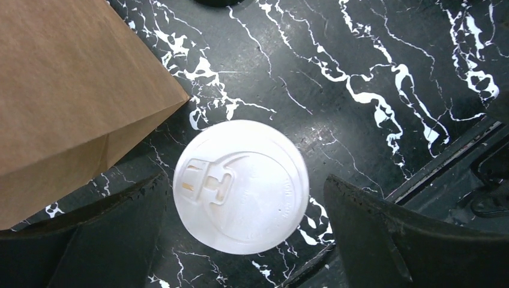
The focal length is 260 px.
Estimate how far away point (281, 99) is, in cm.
27.5
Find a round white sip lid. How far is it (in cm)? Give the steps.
Pixel: (240, 180)
Edge pixels: (173, 187), (308, 187)
Size in the image = 308 - 173 = 135 px
True size ≈ 8.5 cm
Distance from the camera = focal length × true size / size in the image = 260 × 8.5 / 135 = 16.4 cm
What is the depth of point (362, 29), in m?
0.27
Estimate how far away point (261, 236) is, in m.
0.17
